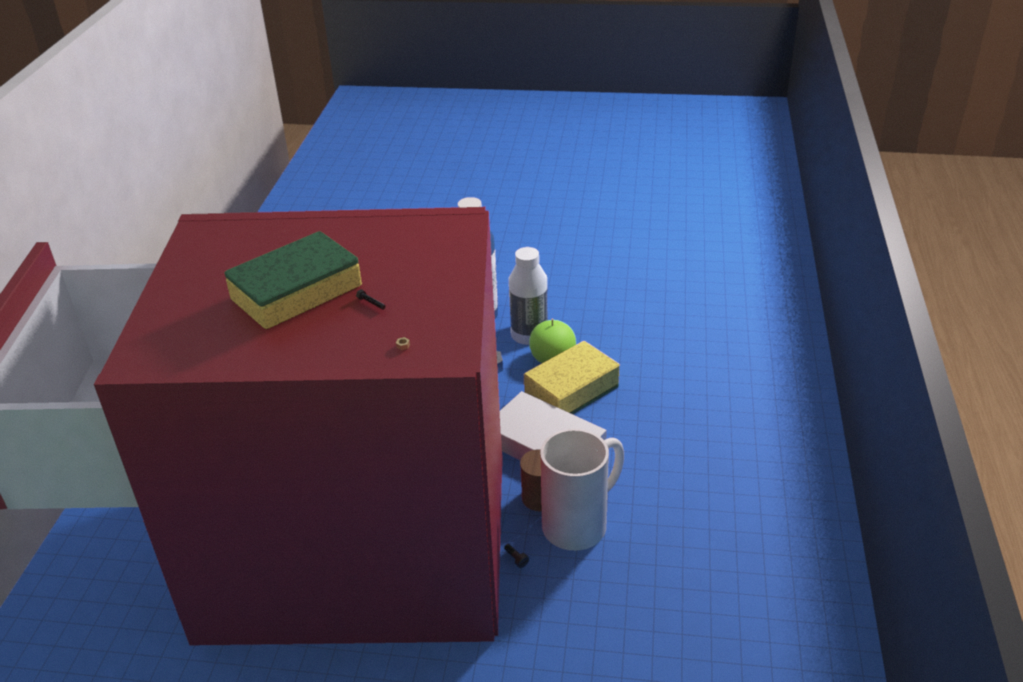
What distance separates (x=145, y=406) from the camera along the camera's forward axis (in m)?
0.818

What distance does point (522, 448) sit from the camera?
1.183m

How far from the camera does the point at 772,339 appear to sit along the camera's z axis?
1363 mm

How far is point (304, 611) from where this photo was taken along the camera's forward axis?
975mm

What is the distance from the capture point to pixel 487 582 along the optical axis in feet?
3.105

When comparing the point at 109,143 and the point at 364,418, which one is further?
the point at 109,143

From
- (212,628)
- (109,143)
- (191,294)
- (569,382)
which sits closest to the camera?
(191,294)

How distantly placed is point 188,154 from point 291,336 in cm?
100.7

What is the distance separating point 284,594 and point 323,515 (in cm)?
11.8

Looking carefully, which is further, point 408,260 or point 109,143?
point 109,143

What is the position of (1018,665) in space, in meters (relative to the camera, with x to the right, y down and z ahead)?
(0.324, 0.207, 0.656)

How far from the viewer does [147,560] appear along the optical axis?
1.097 m

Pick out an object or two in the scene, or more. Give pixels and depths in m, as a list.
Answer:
- sponge [573,378]: 1.254 m
- bottle [527,295]: 1.323 m

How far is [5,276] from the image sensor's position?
126.1cm

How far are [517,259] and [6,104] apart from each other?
2.125 ft

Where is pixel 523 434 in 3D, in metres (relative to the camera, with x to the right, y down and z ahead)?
(0.014, 0.108, 1.193)

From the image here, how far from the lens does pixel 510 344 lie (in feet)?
4.508

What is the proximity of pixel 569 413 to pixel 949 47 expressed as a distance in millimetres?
2459
